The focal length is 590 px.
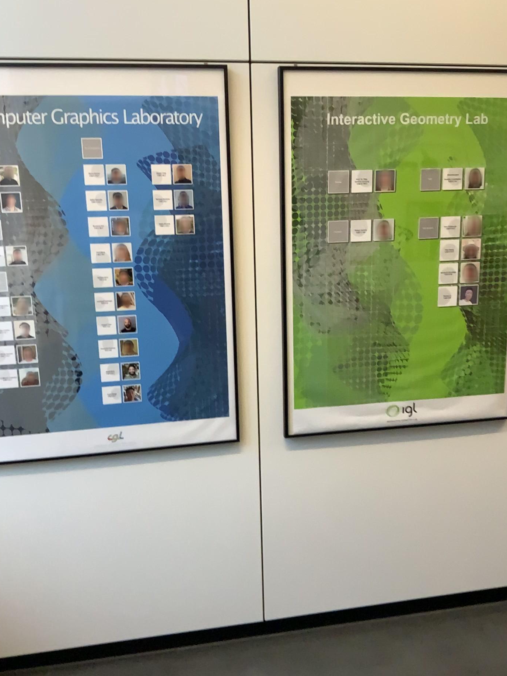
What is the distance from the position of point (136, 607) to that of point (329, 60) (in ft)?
6.89

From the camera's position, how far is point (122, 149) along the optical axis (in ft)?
6.20

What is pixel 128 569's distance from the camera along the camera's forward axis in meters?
2.22

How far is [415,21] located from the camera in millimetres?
1995

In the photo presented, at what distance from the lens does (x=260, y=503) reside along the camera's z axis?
2261mm

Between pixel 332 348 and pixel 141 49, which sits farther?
pixel 332 348

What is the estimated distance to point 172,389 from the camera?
81.9 inches

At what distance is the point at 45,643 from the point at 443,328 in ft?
6.23

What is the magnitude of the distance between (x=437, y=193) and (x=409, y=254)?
235 millimetres

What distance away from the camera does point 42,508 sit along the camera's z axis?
2.12 m

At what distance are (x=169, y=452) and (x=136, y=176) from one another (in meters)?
0.98

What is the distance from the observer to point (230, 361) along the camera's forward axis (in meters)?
2.10

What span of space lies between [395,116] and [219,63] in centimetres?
63

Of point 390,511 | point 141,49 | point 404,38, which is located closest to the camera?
point 141,49

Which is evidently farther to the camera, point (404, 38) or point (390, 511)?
point (390, 511)

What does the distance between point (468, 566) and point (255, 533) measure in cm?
94

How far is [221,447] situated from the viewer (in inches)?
86.3

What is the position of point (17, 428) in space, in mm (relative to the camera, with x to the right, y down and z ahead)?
(-808, 309, 2023)

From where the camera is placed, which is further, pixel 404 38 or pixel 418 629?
pixel 418 629

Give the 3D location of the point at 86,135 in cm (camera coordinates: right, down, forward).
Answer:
(-53, -65, 186)

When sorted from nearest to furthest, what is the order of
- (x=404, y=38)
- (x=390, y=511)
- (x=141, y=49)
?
(x=141, y=49) → (x=404, y=38) → (x=390, y=511)

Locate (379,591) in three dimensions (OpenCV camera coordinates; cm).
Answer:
(52, 104, 244)

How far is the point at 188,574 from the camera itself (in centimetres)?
227
